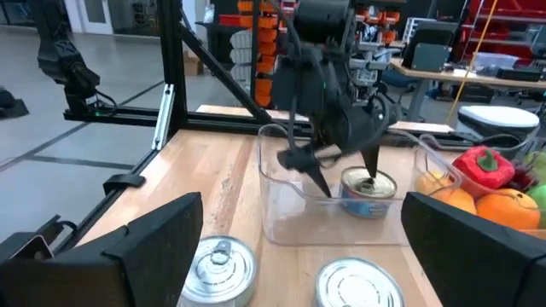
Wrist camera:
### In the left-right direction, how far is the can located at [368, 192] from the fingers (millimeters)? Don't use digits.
Right: one hundred twenty-nine millimetres.

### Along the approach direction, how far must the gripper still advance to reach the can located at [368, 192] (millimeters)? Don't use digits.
Two hundred sixty-eight millimetres.

